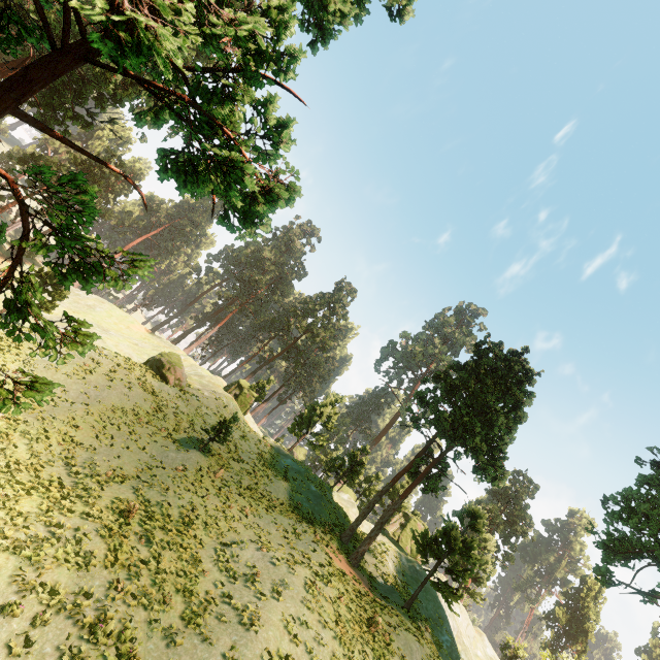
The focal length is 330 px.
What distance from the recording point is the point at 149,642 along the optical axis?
419 inches

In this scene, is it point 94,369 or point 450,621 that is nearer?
point 94,369

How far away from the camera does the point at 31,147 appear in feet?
218

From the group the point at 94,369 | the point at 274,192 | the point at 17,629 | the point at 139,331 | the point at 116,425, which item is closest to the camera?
the point at 274,192

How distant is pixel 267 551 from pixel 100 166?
53638 mm

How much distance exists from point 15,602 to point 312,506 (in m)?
23.3

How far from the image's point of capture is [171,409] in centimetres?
2923

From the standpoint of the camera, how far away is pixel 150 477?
63.4 ft

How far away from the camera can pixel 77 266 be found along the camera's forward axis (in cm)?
657

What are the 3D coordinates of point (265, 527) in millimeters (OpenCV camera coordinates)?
(-4150, 12717, 21250)

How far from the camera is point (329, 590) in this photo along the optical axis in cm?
1720

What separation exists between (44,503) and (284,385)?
55.5 meters

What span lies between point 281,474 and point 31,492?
20.2 metres

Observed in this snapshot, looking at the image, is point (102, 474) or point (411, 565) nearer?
point (102, 474)

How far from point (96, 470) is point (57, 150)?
85.5m

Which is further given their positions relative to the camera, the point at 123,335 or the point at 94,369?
the point at 123,335

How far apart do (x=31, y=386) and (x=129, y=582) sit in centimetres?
1031

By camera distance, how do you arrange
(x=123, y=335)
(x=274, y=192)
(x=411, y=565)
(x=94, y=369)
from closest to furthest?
(x=274, y=192) → (x=94, y=369) → (x=411, y=565) → (x=123, y=335)

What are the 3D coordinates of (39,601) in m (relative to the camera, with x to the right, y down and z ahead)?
(-8.72, 8.16, 9.91)

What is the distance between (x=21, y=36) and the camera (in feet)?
20.2

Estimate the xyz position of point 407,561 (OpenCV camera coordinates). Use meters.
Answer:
(7.99, 23.77, 33.88)

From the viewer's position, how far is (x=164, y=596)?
12203 millimetres

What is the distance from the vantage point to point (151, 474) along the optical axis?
64.5 feet
